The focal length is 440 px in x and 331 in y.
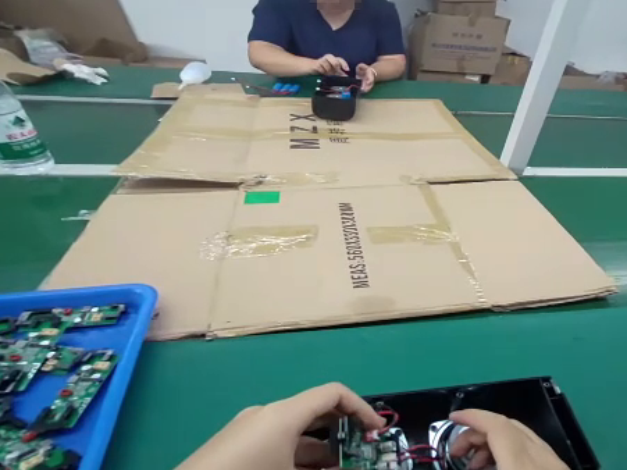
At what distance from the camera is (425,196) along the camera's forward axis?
68.3 cm

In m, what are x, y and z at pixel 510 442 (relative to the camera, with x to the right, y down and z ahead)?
(0.115, 0.159, 0.254)

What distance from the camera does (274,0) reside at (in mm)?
1266

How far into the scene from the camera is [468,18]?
2551mm

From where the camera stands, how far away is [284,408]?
25.2 centimetres

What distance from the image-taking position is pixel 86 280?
585mm

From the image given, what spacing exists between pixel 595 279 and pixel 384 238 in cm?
28.4

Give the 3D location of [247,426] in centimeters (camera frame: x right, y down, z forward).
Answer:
(-2.6, 12.0, 24.3)

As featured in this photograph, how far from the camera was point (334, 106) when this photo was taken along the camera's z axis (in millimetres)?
947

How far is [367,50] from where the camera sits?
4.459 ft

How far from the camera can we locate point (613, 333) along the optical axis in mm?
446

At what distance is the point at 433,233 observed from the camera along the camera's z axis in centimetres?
60.2

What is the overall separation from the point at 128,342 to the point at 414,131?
72.9 cm

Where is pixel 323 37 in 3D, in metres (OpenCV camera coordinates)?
(0.035, -0.828, 1.341)
